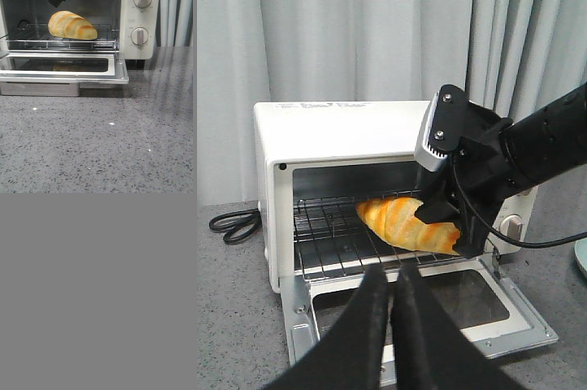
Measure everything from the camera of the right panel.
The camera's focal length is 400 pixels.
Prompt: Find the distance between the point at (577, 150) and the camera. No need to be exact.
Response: Roughly 30 centimeters

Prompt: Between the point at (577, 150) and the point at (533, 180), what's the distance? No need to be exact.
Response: Roughly 4 centimeters

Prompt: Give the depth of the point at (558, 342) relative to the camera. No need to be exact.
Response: Roughly 50 centimeters

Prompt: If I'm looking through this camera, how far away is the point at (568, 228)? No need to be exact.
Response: Roughly 74 centimeters

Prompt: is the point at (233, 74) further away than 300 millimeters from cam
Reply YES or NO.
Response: YES

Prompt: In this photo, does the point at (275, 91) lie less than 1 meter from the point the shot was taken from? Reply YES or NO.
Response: YES

